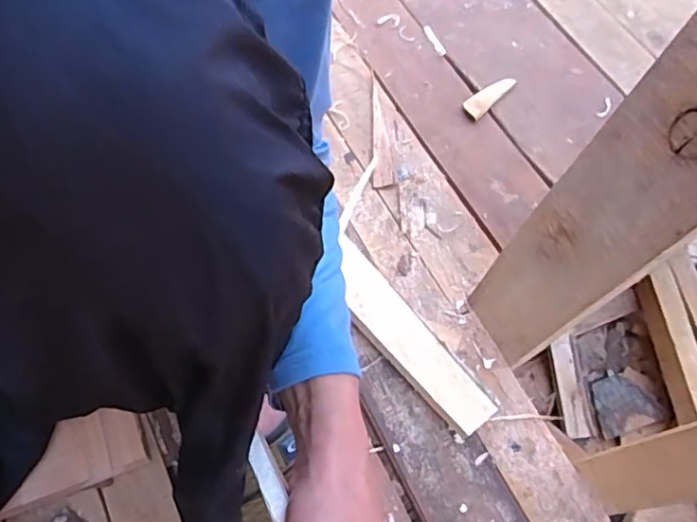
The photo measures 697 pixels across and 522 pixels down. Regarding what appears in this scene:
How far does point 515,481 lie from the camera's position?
1.935 feet

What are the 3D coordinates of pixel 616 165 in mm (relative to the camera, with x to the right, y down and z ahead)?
(182, -65, 421)

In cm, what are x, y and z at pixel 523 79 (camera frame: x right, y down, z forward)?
(24.4, -25.7, 85.6)

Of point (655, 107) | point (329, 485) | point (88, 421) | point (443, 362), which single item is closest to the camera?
point (329, 485)

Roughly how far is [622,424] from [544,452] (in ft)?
1.435

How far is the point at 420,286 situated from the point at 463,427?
0.579 feet

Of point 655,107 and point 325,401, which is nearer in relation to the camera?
point 325,401

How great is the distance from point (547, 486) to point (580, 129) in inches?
19.30

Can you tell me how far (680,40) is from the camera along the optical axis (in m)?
0.350

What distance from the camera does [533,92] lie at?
841 millimetres

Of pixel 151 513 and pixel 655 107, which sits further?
pixel 151 513

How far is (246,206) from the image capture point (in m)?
0.166

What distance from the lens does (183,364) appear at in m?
0.202

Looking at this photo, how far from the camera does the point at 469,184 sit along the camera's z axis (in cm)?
75.6

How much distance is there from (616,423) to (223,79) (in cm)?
98.5

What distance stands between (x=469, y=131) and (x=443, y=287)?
9.58 inches

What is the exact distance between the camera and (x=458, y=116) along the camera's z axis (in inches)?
32.01

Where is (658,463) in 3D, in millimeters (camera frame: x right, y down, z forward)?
(246, 163, 491)

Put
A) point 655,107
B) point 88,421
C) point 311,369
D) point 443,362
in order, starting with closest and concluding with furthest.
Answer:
point 311,369, point 655,107, point 88,421, point 443,362

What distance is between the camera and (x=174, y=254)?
156mm

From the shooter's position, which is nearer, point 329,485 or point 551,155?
point 329,485

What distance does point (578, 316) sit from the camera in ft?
1.707

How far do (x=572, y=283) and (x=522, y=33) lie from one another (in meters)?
0.562
